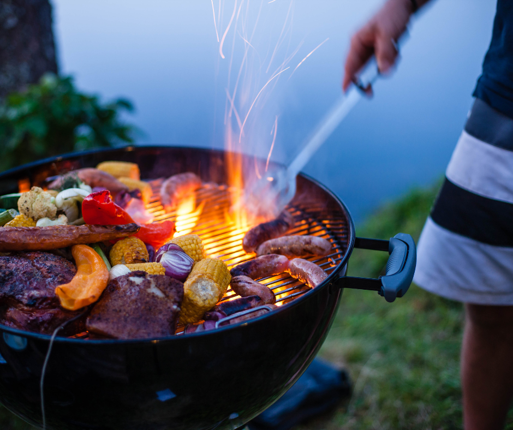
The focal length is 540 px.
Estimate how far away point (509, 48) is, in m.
0.814
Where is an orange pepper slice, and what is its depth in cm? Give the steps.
Location: (84, 279)
Endpoints: (72, 310), (95, 251)
Size in the image = sqrt((95 - 72)^2 + (310 - 251)^2) = 63 px
True size ≈ 7.7 cm
Distance from the camera = focal length * true size / size in the image = 540 * 7.7 / 63 = 66.0 cm
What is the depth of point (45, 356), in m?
0.573
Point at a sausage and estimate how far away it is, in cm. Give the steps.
Location: (93, 180)
Endpoints: (51, 182), (127, 186)
Size in the image = sqrt((127 - 51)^2 + (186 - 182)^2) = 76 px
True size ≈ 13.0 cm
Distance from the camera = focal length * true size / size in the image = 540 * 13.0 / 76 = 92.4 cm
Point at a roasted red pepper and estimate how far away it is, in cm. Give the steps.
Location: (118, 216)
Endpoints: (83, 202), (170, 239)
Size in the image = sqrt((170 - 83)^2 + (239 - 202)^2) = 95 px
True size ≈ 13.1 cm
Distance from the camera = focal length * true size / size in the image = 540 * 13.1 / 95 = 74.5 cm
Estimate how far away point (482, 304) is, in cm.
92.0
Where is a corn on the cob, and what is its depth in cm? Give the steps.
Location: (203, 288)
Endpoints: (183, 323), (220, 260)
Size in the image = sqrt((220 - 183)^2 + (323 - 260)^2) = 73 px
True size ≈ 9.3 cm
Distance from the camera = focal length * true size / size in the image = 540 * 9.3 / 73 = 68.8 cm
